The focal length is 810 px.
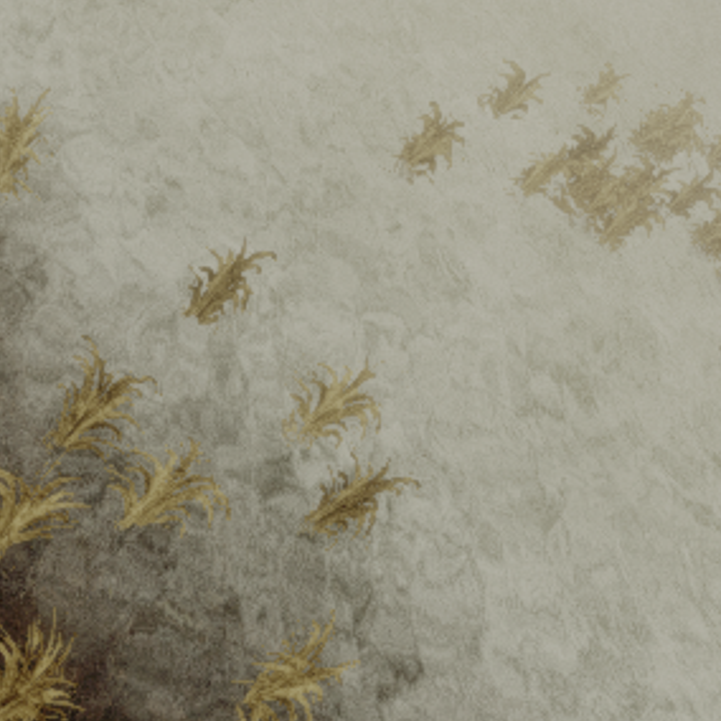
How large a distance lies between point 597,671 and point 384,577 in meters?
1.55

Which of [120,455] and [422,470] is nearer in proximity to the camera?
[120,455]

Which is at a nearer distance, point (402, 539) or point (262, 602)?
point (262, 602)

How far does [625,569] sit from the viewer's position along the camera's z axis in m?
5.92

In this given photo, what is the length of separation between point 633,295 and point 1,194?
18.6 feet

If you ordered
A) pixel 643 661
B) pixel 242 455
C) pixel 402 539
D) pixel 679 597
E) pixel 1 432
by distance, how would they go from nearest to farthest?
pixel 1 432, pixel 242 455, pixel 402 539, pixel 643 661, pixel 679 597

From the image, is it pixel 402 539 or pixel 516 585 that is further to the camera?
pixel 516 585

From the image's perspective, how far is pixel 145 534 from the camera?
394 cm

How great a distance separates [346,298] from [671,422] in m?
3.15

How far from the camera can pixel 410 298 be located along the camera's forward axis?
6.01 metres

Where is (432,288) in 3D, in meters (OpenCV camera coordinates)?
(0.52, -0.58, 6.22)

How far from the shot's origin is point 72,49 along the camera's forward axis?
5189mm

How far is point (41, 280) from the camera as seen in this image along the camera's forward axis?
4224 millimetres

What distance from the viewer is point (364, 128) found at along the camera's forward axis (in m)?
6.73

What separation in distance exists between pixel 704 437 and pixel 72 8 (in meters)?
6.08

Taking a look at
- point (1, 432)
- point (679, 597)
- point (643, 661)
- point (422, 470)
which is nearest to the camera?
point (1, 432)

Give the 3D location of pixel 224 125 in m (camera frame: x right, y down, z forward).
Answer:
(-1.01, -1.74, 5.73)

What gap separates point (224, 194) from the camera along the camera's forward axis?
540 centimetres

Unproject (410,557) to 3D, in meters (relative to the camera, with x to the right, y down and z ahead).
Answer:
(0.25, 1.09, 4.88)

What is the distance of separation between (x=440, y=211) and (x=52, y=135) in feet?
10.7

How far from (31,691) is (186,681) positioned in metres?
0.98

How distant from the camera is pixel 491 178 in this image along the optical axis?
743 cm

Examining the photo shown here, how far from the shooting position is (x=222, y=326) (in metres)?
4.85
